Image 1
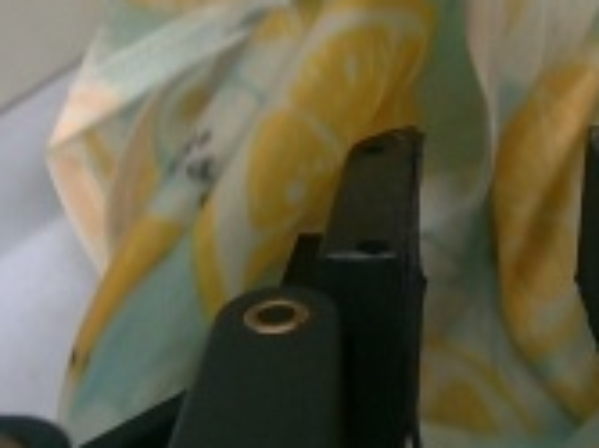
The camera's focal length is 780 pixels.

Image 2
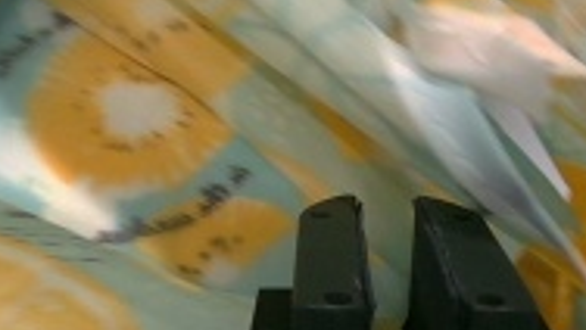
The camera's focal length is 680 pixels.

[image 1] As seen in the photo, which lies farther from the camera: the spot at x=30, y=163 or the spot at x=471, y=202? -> Between the spot at x=471, y=202 and the spot at x=30, y=163, the one that lies farther from the camera is the spot at x=30, y=163.
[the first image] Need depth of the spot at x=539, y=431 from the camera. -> The spot at x=539, y=431 has a depth from the camera of 9.6 cm.
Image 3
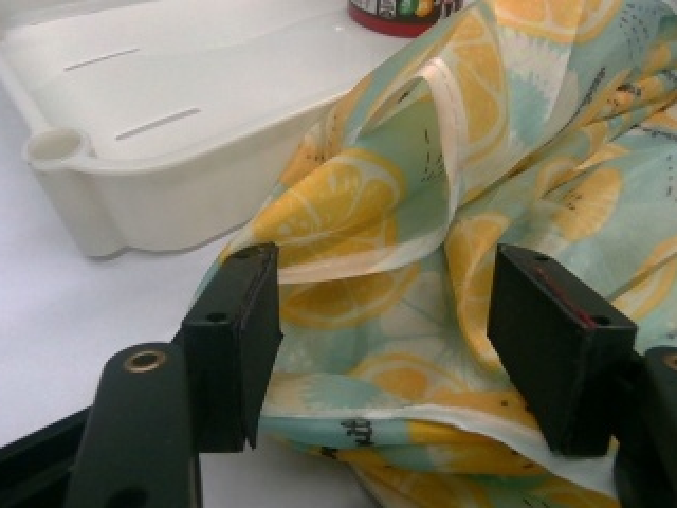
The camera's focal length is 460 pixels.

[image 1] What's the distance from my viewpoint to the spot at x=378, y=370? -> The distance between the lens and the spot at x=378, y=370 is 7.4 cm.
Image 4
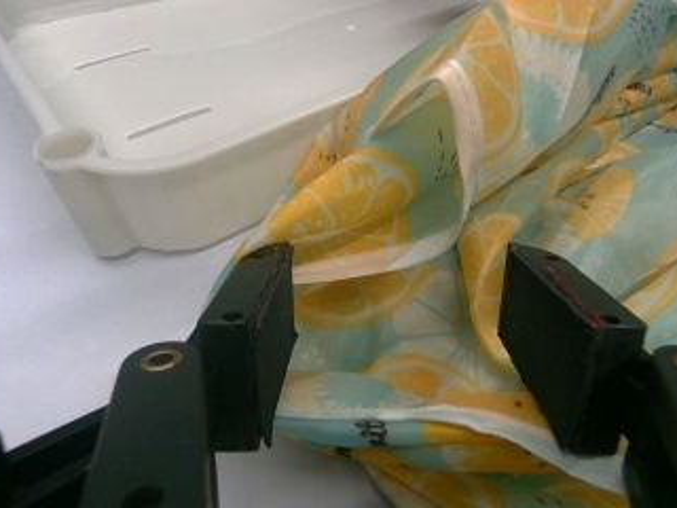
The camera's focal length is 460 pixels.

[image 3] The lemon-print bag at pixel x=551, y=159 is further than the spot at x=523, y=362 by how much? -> Measured from the camera, the lemon-print bag at pixel x=551, y=159 sits behind the spot at x=523, y=362 by 5.8 cm.
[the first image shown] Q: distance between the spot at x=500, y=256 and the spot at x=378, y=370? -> The distance separating the spot at x=500, y=256 and the spot at x=378, y=370 is roughly 2.9 cm.
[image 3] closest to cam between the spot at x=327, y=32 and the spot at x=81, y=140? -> Between the spot at x=327, y=32 and the spot at x=81, y=140, the one more in the foreground is the spot at x=81, y=140.
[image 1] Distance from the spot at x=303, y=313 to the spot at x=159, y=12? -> The straight-line distance between the spot at x=159, y=12 and the spot at x=303, y=313 is 6.7 cm.
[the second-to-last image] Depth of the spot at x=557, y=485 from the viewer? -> The z-distance from the camera to the spot at x=557, y=485 is 7.4 cm.
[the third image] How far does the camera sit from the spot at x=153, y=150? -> The spot at x=153, y=150 lies at roughly 17.3 cm from the camera.
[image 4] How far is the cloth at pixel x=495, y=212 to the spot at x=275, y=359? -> The direct distance between the cloth at pixel x=495, y=212 and the spot at x=275, y=359 works out to 7.8 cm.
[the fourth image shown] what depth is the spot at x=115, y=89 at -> Along the camera's viewing axis, the spot at x=115, y=89 is 20.0 cm out.
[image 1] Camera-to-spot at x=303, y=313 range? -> The depth of the spot at x=303, y=313 is 7.0 cm.
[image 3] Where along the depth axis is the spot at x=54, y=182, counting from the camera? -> The spot at x=54, y=182 is at a depth of 11.6 cm.
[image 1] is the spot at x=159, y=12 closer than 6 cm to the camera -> no
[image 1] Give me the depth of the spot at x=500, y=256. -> The spot at x=500, y=256 is at a depth of 9.5 cm.
